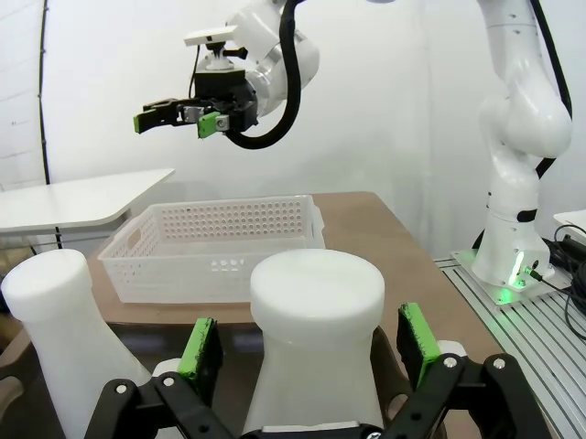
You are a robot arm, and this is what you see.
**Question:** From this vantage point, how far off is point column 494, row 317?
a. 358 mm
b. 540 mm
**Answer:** b

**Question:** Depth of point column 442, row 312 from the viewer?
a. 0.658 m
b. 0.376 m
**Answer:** b

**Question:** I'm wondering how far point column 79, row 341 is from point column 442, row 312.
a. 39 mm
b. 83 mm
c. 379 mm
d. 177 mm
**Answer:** c

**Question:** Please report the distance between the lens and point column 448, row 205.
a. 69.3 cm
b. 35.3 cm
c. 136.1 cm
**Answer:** c

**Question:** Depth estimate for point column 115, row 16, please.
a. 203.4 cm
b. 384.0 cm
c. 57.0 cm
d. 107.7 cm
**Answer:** d

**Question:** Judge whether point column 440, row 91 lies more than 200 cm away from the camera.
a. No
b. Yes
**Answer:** a

